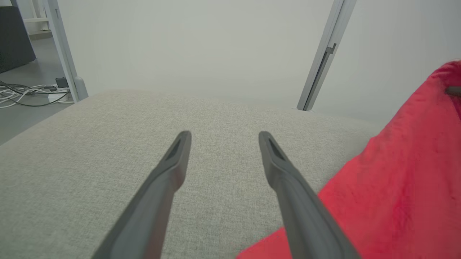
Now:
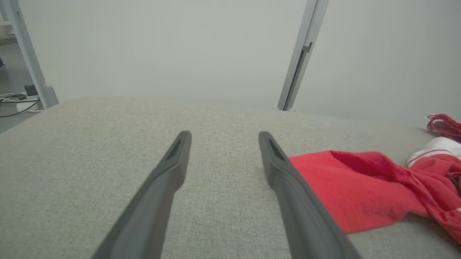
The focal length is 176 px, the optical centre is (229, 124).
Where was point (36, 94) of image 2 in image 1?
[66, 86]
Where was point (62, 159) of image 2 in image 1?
[104, 144]
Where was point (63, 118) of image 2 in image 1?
[100, 107]
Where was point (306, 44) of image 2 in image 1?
[330, 45]
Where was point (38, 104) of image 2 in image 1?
[68, 96]
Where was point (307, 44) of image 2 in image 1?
[330, 45]
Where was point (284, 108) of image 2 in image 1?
[304, 109]
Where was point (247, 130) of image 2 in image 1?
[271, 127]
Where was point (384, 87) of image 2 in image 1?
[410, 92]
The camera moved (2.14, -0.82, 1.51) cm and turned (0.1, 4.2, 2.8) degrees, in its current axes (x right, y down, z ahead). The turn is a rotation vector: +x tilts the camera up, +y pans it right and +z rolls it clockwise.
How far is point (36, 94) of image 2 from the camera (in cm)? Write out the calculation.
In image 1: (66, 86)
Lens distortion: too large to triangulate
Depth ≈ 104.6 cm
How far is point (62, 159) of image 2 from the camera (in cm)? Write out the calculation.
In image 1: (104, 144)
Lens distortion: too large to triangulate
Depth ≈ 22.4 cm
